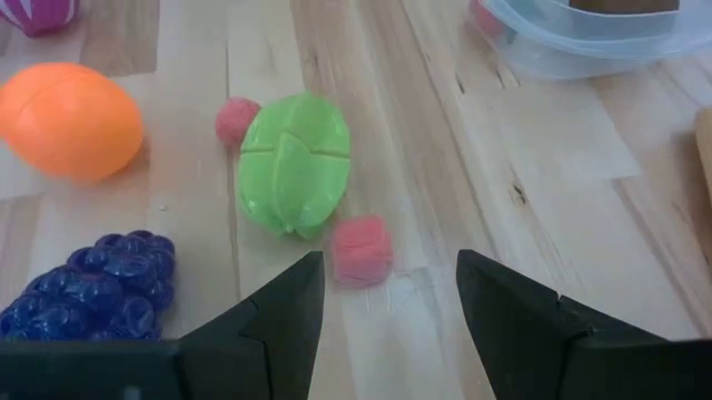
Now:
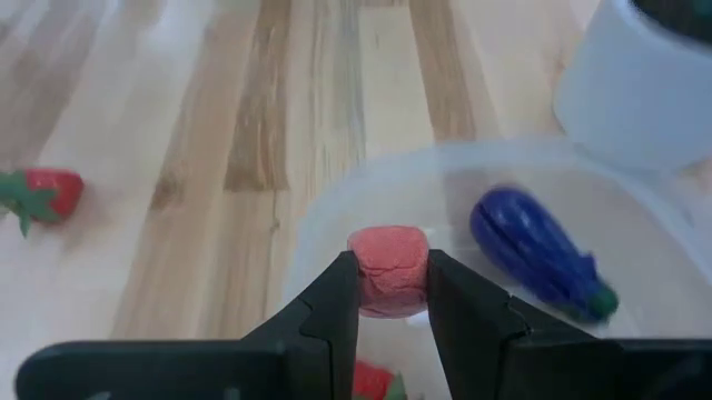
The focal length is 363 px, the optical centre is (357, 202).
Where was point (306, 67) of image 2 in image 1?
out of view
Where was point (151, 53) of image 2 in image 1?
out of view
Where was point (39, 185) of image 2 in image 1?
out of view
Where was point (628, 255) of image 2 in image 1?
out of view
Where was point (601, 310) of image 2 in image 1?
out of view
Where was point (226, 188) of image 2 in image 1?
out of view
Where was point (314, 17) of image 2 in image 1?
out of view
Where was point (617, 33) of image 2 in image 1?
out of view
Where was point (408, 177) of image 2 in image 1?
out of view
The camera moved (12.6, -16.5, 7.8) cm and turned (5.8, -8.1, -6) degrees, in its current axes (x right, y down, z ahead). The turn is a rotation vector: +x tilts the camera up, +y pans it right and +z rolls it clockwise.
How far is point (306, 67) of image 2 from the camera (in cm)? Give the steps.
Match in image 1: out of view, so can't triangulate
Depth by eye ≈ 27.3 cm
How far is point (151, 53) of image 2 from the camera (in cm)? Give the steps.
Match in image 1: out of view, so can't triangulate
Depth by eye ≈ 29.2 cm
